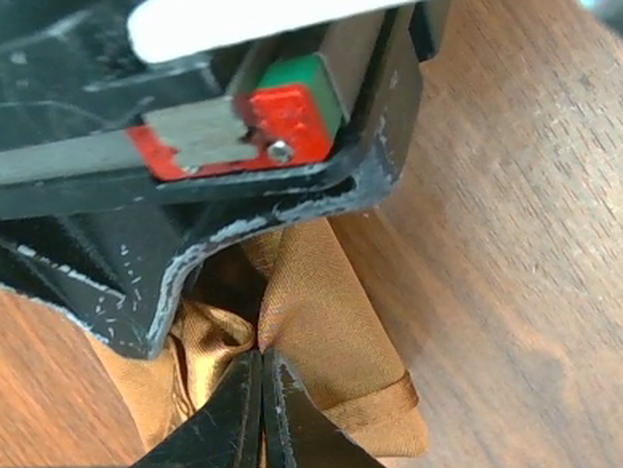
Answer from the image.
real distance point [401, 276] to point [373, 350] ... 3.2cm
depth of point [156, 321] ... 14.2cm
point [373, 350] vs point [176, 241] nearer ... point [176, 241]
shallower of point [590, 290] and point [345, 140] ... point [345, 140]
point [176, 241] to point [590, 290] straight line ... 11.6cm
